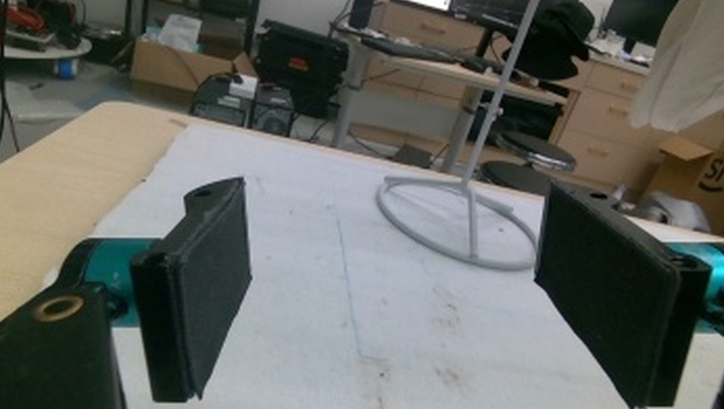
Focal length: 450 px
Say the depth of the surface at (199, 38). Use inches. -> 101.8 in
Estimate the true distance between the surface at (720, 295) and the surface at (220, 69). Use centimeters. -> 255.8 cm
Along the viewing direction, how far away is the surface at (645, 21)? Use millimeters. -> 3013 mm
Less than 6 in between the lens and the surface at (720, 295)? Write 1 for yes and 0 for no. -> 1
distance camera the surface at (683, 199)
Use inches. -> 106.7 in
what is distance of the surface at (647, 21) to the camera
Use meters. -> 3.014 m
